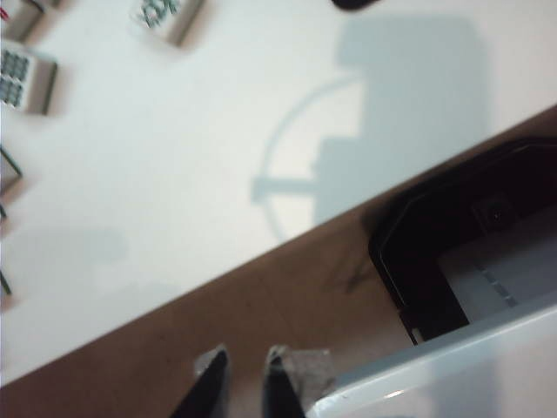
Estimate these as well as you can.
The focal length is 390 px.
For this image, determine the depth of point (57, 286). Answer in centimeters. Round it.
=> Somewhere near 33 cm.
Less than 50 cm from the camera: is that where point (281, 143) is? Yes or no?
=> yes
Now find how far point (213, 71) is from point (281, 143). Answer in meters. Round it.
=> I get 0.07 m.
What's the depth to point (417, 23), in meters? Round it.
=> Approximately 0.26 m.
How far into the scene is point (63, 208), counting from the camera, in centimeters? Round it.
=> The camera is 32 cm from point (63, 208).
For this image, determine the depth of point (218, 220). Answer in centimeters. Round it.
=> Roughly 30 cm.
